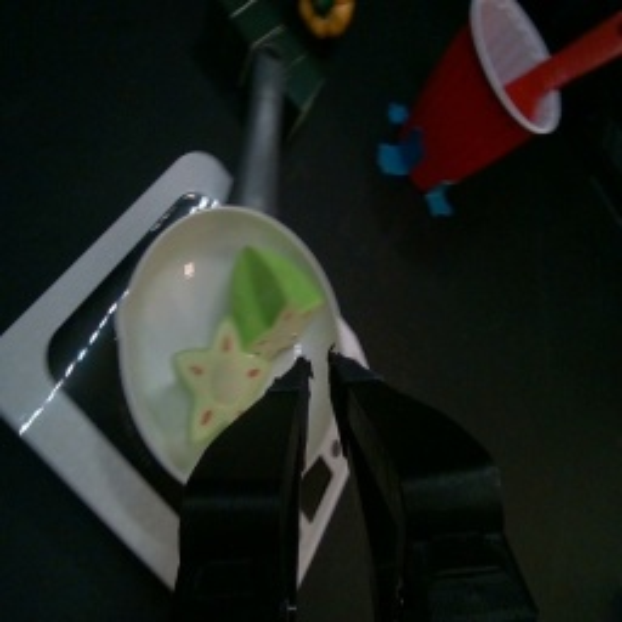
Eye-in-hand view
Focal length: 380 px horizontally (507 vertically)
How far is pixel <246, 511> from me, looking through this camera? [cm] The camera is 7 cm from pixel <246, 511>.
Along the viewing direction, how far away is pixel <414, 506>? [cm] About 7 cm from the camera.
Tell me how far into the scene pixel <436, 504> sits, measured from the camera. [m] Pixel <436, 504> sits about 0.07 m away.
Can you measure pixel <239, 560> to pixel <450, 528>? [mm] Approximately 40 mm.
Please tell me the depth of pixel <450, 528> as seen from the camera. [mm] Approximately 71 mm.
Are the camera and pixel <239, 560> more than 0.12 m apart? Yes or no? No.
